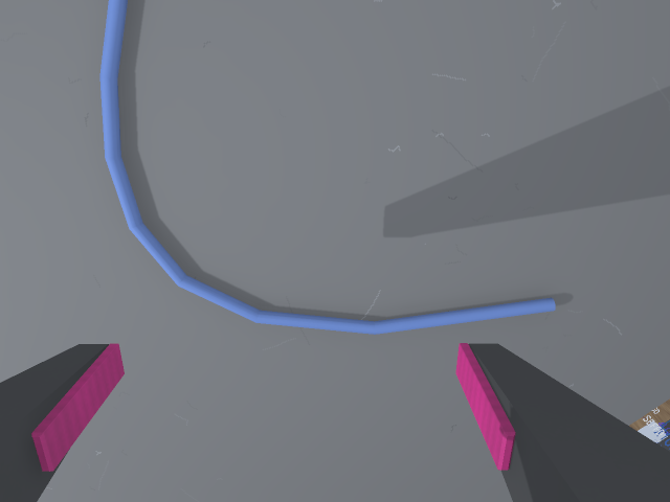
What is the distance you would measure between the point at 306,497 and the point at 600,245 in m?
0.148

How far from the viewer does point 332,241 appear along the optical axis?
0.144 metres

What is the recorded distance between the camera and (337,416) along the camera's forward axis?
6.61 inches

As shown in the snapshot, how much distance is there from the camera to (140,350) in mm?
159

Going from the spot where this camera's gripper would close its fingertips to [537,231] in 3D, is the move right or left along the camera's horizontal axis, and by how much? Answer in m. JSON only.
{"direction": "right", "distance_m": 0.076}

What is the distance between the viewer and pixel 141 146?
0.134m

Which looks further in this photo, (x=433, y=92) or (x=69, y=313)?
(x=69, y=313)

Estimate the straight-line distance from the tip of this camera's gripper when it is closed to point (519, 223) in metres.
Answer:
0.086

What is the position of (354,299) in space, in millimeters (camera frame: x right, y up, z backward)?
(7, -17, -151)

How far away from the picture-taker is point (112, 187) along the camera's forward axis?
0.455ft

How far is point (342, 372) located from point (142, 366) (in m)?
0.073

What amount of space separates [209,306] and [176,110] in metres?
0.065

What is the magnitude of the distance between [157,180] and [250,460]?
0.114 m

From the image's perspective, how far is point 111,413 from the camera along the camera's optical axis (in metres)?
0.168

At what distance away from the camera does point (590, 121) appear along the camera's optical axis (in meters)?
0.130

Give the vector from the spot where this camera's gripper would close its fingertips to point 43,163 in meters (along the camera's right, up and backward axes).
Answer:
(-0.080, 0.053, -0.031)

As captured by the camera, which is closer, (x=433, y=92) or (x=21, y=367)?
(x=433, y=92)

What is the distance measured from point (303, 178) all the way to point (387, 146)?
0.028 m

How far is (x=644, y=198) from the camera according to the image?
13.8 centimetres

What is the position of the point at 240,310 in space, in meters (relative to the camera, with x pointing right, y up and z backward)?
(-0.032, -0.020, -0.148)

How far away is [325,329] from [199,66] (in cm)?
9.3

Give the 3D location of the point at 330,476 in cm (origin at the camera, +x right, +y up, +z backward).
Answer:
(-0.2, -9.1, -17.8)

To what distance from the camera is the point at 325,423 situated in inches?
6.65
